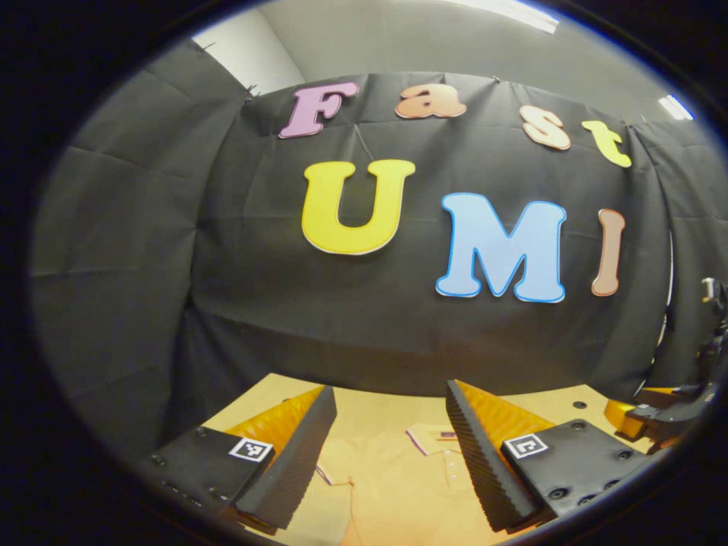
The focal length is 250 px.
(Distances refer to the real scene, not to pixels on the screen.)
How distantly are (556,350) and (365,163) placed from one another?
0.87m

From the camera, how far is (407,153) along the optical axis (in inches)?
25.18

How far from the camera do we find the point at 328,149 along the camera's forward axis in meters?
0.71

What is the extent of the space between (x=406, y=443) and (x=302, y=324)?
47.5 centimetres

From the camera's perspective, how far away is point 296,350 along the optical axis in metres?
0.71

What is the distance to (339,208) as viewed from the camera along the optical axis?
0.68 m

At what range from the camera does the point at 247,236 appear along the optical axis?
766mm

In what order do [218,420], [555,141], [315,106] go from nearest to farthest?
[218,420]
[555,141]
[315,106]

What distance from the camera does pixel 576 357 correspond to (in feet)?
1.64

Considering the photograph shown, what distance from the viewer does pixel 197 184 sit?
77.3 centimetres

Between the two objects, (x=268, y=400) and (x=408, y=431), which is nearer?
(x=408, y=431)

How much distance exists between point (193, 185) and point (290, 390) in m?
0.94

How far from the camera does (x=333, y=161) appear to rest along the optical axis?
69.7cm

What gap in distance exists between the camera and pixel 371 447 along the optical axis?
38.2 cm

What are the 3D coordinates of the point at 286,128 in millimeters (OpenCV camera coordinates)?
(-311, -615, 733)

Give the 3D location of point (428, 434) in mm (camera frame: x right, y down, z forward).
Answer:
(132, 412, 419)

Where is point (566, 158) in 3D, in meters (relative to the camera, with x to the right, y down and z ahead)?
(0.670, -0.460, 0.516)

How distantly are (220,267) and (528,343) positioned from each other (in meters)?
1.05

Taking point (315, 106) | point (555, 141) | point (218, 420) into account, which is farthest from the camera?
point (315, 106)

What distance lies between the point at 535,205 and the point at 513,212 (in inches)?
3.30

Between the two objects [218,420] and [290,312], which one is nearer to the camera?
[218,420]

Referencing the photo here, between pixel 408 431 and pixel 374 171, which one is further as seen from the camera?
pixel 374 171

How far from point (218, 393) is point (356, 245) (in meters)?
0.91
